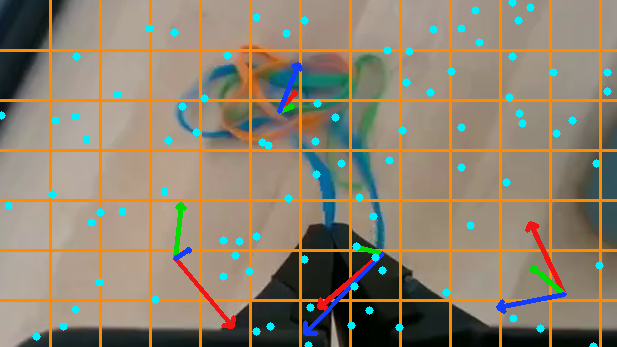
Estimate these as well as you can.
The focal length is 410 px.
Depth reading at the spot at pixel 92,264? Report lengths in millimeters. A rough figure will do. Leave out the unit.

223

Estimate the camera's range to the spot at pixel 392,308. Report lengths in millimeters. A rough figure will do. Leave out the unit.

64

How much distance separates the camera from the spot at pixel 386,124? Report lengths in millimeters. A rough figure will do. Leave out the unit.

233

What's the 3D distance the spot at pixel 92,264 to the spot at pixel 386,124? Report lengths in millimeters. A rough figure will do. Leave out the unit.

184

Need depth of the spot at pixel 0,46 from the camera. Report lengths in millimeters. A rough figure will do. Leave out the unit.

215

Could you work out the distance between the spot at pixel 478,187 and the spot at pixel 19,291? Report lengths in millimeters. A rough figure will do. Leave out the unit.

265

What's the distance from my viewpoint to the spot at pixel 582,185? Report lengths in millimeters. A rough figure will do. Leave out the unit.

233

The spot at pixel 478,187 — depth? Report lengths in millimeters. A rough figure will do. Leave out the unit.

232

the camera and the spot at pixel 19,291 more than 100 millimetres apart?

Yes.

